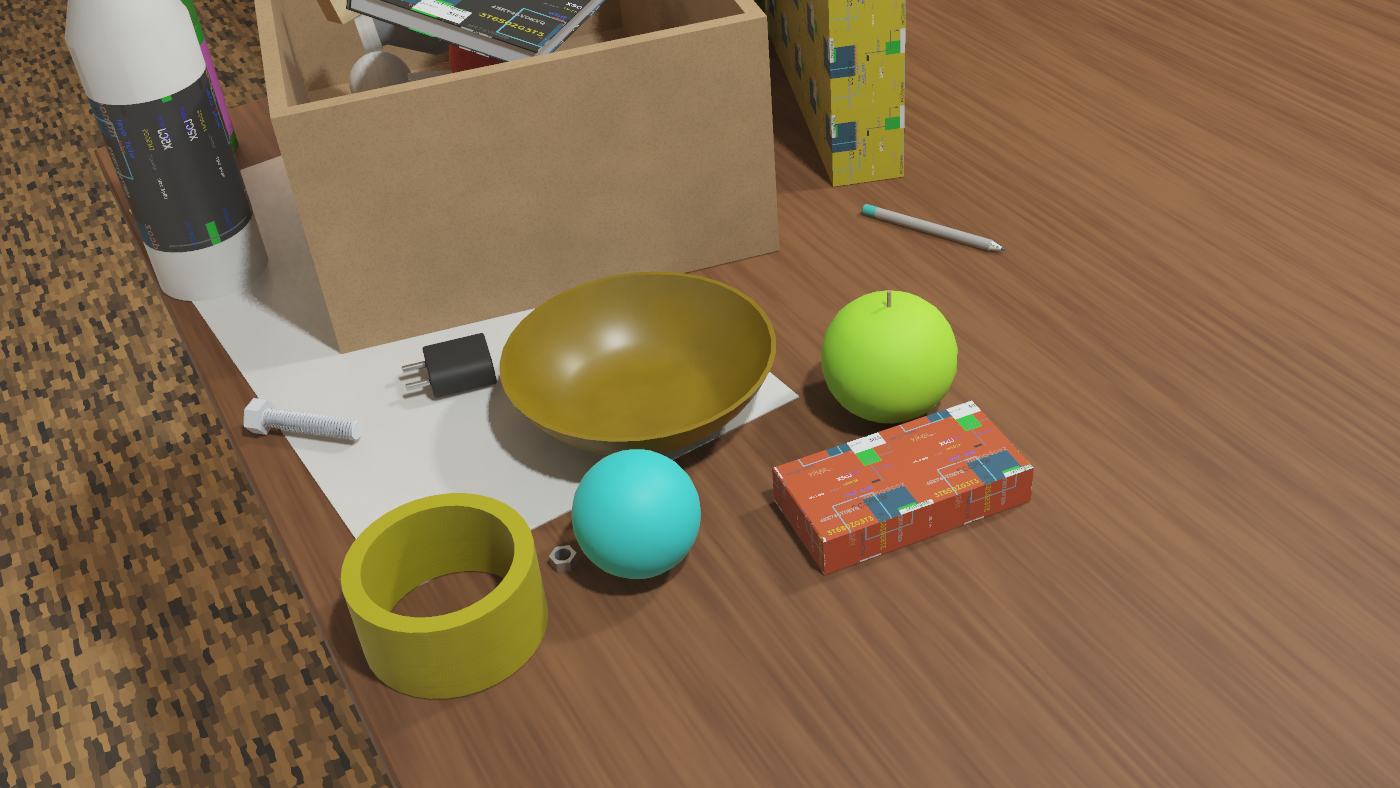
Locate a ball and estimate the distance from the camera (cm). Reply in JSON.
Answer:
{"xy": [636, 514], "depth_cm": 70.3}

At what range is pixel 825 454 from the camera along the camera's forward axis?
0.772m

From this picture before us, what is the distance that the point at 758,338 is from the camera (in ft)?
2.767

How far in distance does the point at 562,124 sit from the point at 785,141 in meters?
0.269

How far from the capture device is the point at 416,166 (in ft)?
2.816

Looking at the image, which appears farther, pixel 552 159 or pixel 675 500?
pixel 552 159

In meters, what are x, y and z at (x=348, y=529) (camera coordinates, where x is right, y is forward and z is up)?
(-0.196, 0.793, -0.075)

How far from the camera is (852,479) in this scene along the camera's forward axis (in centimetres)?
75.5

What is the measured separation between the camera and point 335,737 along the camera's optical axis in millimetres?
1604

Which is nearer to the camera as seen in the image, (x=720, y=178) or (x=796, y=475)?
(x=796, y=475)

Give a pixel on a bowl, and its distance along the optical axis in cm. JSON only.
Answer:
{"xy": [638, 361], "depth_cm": 88.2}

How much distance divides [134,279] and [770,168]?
5.778ft

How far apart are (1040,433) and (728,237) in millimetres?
261

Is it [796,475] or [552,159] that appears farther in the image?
[552,159]

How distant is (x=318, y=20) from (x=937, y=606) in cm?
76.4

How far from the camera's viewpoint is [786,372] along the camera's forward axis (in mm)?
871

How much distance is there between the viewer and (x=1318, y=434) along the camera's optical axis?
79.0cm

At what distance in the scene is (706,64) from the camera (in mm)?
875

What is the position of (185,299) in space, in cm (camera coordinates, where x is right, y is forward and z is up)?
(-35.5, 98.4, 6.5)
